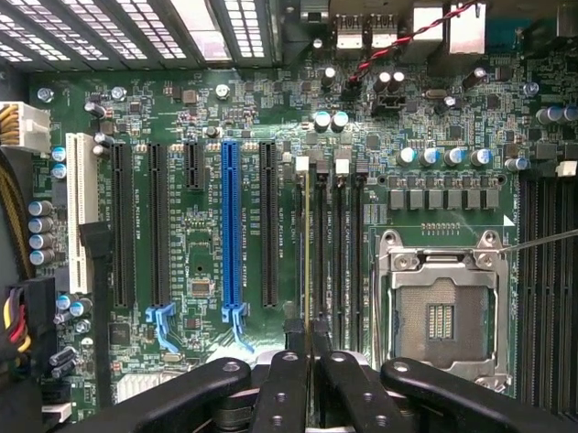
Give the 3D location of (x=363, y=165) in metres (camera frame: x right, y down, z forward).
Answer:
(0.038, -0.026, 0.183)

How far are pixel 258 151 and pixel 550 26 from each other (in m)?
0.160

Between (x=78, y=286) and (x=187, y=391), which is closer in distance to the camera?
(x=187, y=391)

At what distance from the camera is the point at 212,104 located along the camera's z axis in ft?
0.666

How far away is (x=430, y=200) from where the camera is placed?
196 mm

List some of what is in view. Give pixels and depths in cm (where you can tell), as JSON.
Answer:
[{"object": "empty CPU socket", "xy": [442, 309], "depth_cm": 20.1}, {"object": "ram", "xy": [308, 254]}]

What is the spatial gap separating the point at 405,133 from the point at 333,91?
0.152ft

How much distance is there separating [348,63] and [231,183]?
0.092 m

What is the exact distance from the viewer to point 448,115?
0.660 feet

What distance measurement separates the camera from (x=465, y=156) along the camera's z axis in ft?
0.659

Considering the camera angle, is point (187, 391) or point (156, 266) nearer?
point (187, 391)

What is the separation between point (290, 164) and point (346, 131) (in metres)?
0.036

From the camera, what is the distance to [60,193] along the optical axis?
0.654 feet

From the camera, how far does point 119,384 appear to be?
0.197m

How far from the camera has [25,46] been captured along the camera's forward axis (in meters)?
0.173

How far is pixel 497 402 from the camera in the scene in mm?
83

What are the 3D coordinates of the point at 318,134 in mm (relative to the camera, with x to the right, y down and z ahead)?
(16, -46, 203)
